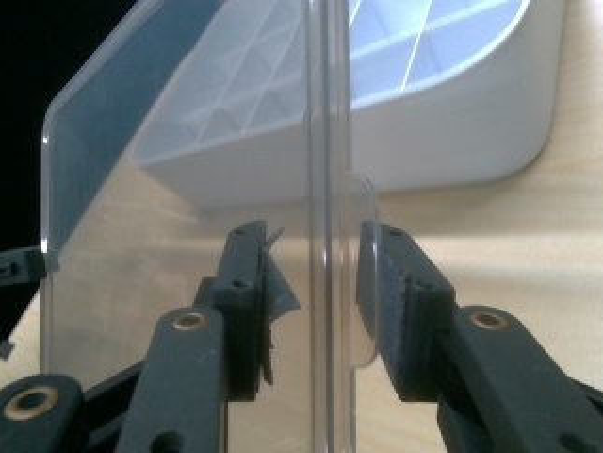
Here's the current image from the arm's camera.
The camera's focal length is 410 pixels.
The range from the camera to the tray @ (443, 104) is 18.3 cm.
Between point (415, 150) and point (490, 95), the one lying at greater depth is point (415, 150).
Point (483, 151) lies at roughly 20.8 cm from the camera.
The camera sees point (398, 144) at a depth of 21.9 cm.
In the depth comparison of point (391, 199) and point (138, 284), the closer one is point (138, 284).
